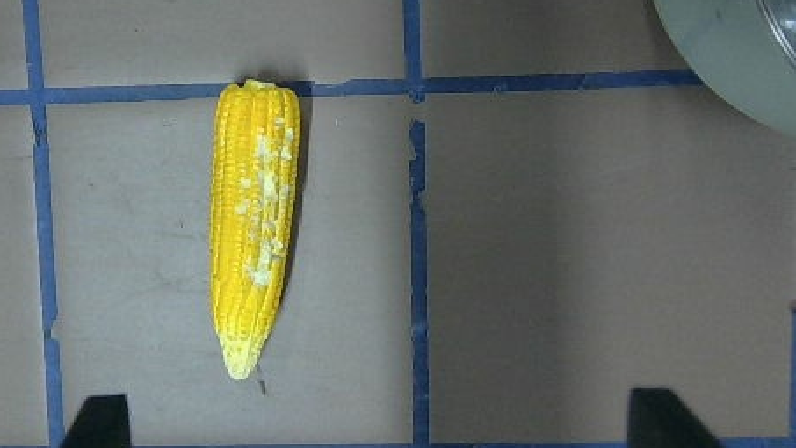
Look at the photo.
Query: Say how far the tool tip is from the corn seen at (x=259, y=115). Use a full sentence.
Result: The separation between the fingertips and the corn measures 0.315 meters.
